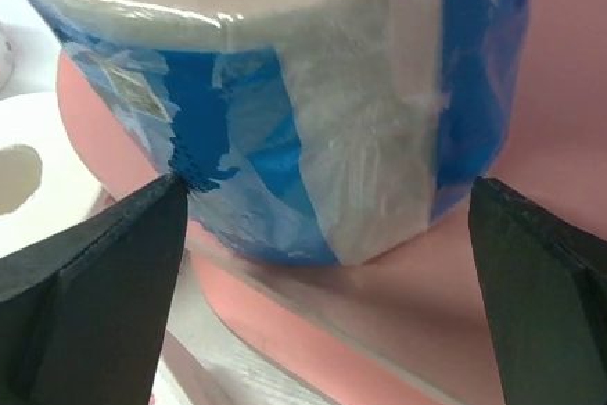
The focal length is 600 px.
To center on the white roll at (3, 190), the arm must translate left.
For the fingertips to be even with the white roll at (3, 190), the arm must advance eight centimetres.
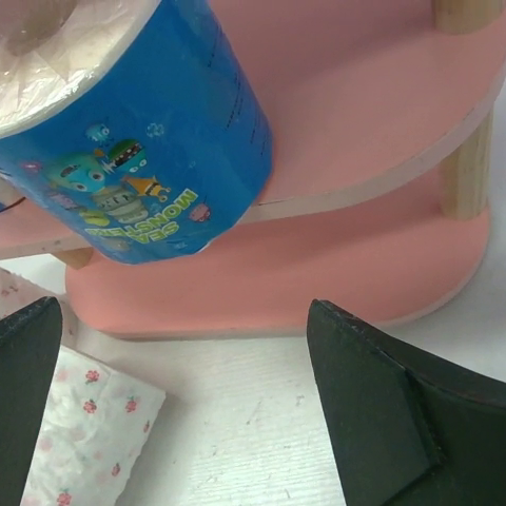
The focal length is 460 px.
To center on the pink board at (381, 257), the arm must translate right.
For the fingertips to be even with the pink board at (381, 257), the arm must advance fourteen centimetres.
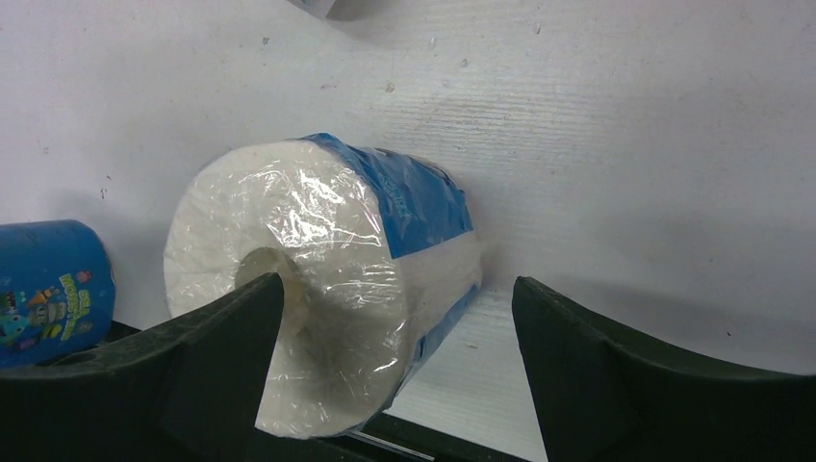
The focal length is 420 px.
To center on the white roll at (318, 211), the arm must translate left.
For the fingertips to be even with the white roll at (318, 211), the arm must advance one centimetre.
